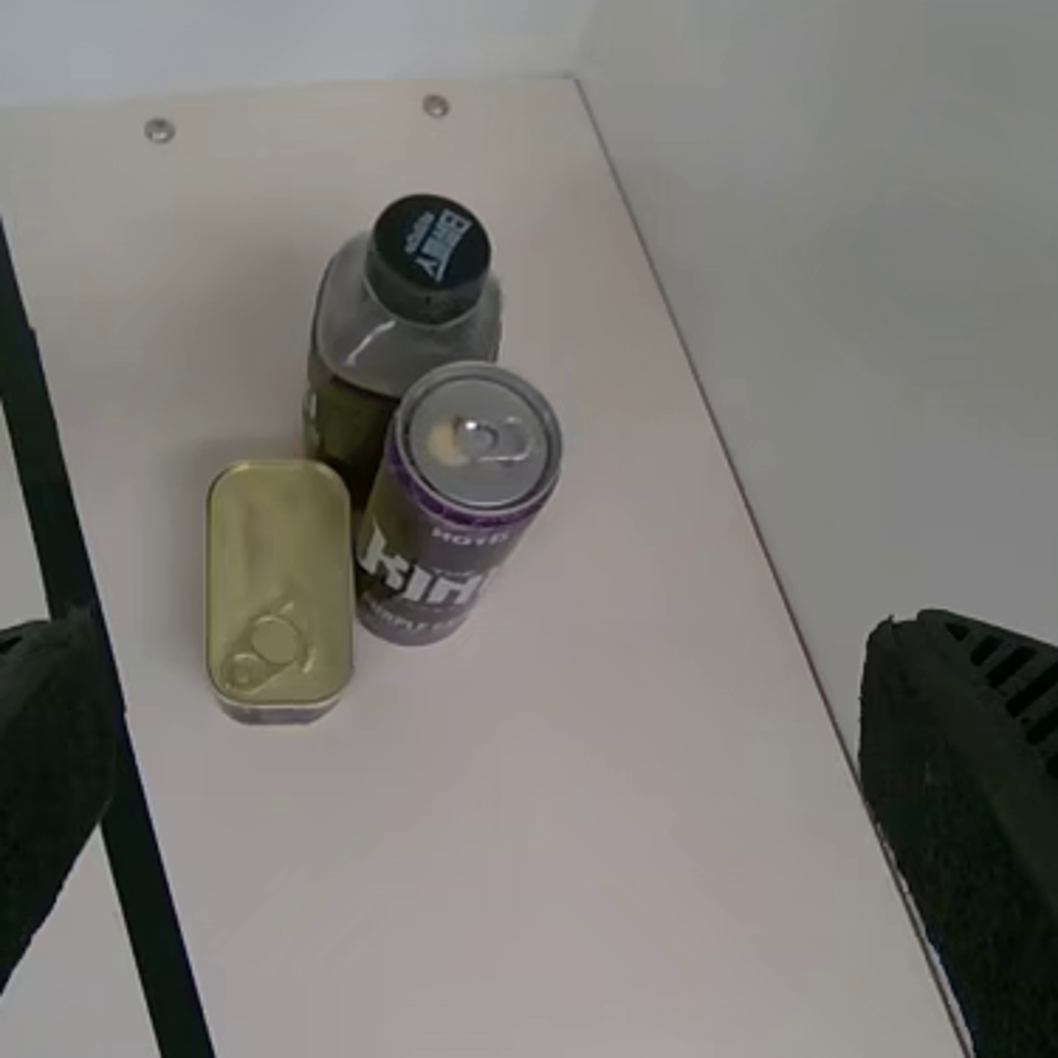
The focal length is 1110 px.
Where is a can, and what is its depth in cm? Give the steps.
Pixel: (472, 450)
Edge pixels: (376, 480), (523, 530)
Size in the image = sqrt((523 - 376)^2 + (530 - 480)^2) = 155 px
True size ≈ 5.1 cm
Distance from the camera = focal length * true size / size in the image = 1110 * 5.1 / 155 = 36.5 cm
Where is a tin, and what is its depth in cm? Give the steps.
Pixel: (277, 517)
Edge pixels: (279, 461), (279, 720)
Size in the image = 720 - 461 = 259 px
True size ≈ 10.3 cm
Distance from the camera = focal length * true size / size in the image = 1110 * 10.3 / 259 = 44.1 cm
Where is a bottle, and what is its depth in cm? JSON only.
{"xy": [410, 294], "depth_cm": 35.8}
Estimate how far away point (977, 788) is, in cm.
8.5
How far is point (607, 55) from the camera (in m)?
0.581
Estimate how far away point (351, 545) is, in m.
0.445
